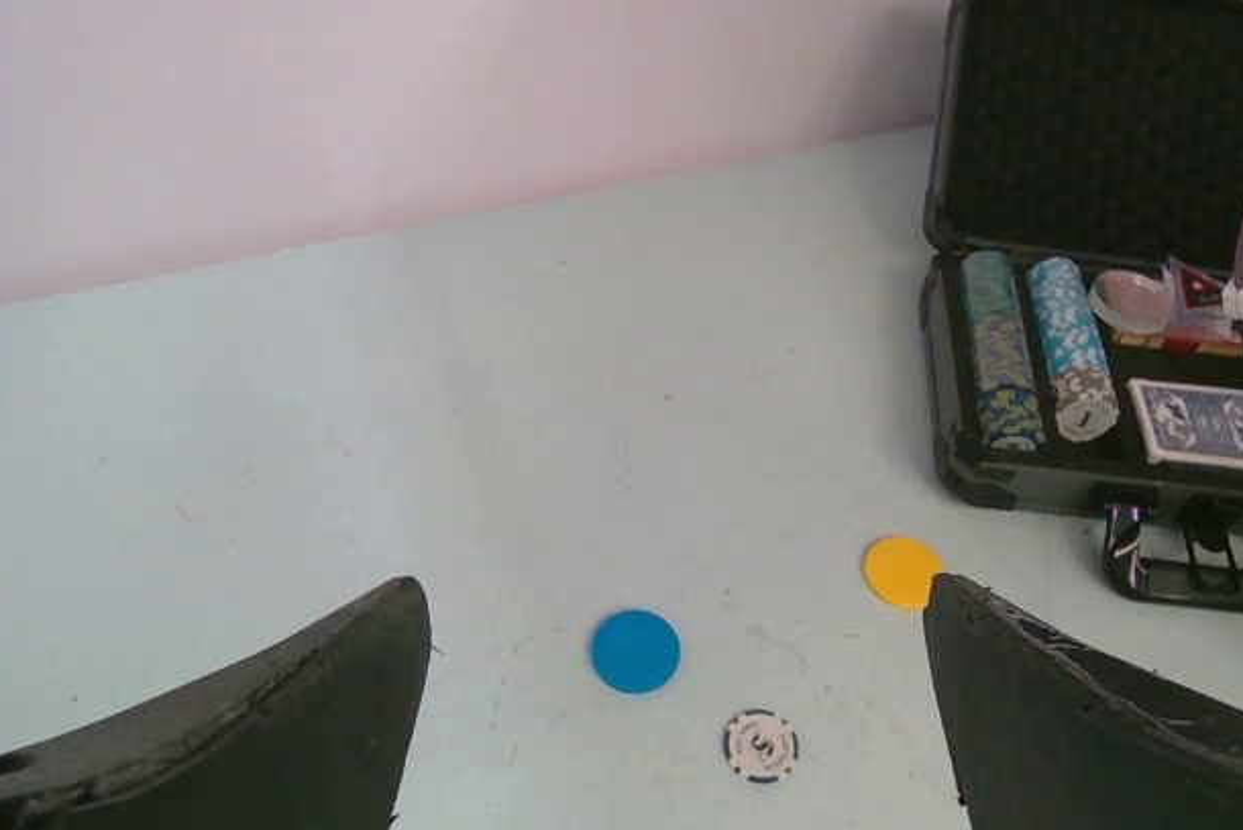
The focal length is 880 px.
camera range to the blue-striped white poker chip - 468 millimeters
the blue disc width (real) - 49 millimeters
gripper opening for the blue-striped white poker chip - 39 millimeters
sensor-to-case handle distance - 528 millimeters
